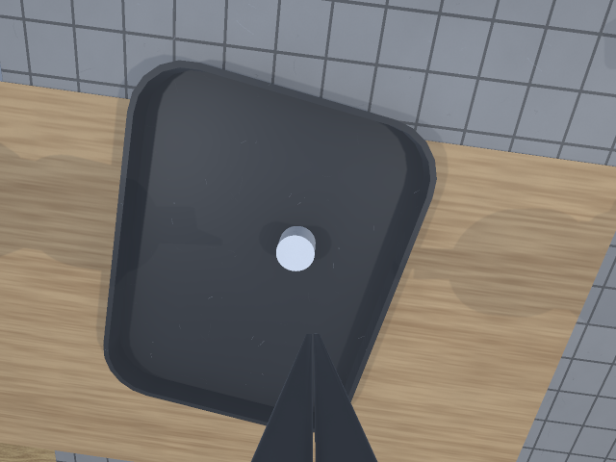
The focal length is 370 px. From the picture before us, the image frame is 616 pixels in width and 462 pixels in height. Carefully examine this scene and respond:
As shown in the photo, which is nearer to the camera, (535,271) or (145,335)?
(535,271)

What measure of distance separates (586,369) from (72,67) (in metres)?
0.457

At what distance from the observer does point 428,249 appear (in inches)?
10.87

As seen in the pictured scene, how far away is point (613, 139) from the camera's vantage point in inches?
9.71

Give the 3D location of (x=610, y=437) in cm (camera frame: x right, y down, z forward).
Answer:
(27.1, 18.5, 32.7)

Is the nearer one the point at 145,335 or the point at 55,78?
the point at 55,78

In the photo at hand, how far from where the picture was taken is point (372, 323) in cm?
28.4

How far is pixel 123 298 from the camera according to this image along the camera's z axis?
0.298 metres

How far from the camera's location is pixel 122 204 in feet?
0.834

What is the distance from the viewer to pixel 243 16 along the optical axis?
0.768 feet

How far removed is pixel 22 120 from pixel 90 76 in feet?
0.202

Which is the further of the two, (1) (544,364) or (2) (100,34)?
(1) (544,364)

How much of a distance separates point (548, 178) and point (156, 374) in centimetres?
34.9

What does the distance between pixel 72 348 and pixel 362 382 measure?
0.256 meters

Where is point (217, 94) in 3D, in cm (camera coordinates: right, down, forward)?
(-6.1, -9.1, 24.5)

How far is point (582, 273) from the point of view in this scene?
0.906 feet

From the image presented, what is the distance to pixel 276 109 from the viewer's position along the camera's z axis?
9.68 inches
